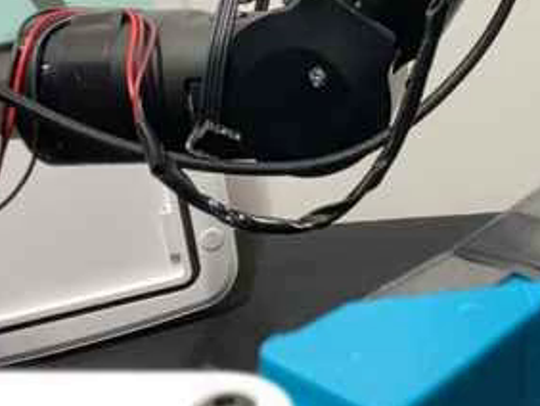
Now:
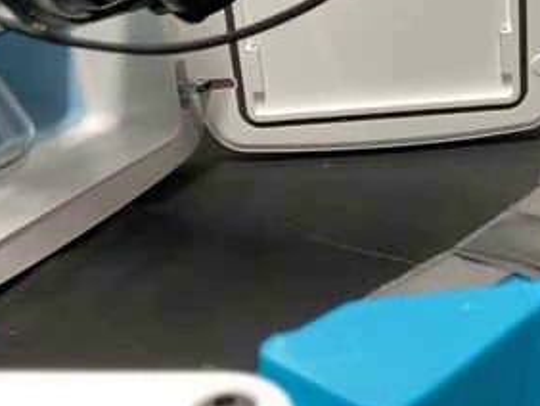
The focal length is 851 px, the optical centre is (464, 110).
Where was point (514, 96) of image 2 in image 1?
[187, 276]
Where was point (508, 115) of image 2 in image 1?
[188, 295]
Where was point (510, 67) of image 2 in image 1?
[177, 248]
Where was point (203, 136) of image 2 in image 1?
out of view
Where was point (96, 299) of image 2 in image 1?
out of view
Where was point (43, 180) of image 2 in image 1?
out of view
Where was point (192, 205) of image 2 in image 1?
out of view
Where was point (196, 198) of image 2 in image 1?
out of view
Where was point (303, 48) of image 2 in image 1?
out of view
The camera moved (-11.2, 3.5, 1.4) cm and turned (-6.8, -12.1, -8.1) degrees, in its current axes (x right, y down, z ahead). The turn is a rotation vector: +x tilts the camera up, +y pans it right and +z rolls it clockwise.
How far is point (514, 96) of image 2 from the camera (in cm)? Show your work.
Same point in image 1: (187, 276)
Lens distortion: small
With the camera's turn undone = (187, 276) rotated by (6.8, 12.1, 8.1) degrees = (365, 142)
Parallax in x = 365 − 514 = -149 px
Pixels from centre = 365 − 464 = -99 px
Depth = (focal length × move right − pixels from centre × move ahead) / parallax = (851 × (-11.2) − (-99) × 1.4) / (-149) = (-9531.2 − (-138.6)) / (-149) = -9392.6 / (-149) = 63.0 cm
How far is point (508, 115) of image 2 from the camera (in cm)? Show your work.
Same point in image 1: (188, 295)
Lens distortion: small
With the camera's turn undone = (188, 295) rotated by (6.8, 12.1, 8.1) degrees = (364, 160)
Parallax in x = 364 − 508 = -144 px
Pixels from centre = 364 − 464 = -100 px
Depth = (focal length × move right − pixels from centre × move ahead) / parallax = (851 × (-11.2) − (-100) × 1.4) / (-144) = (-9531.2 − (-140)) / (-144) = -9391.2 / (-144) = 65.2 cm
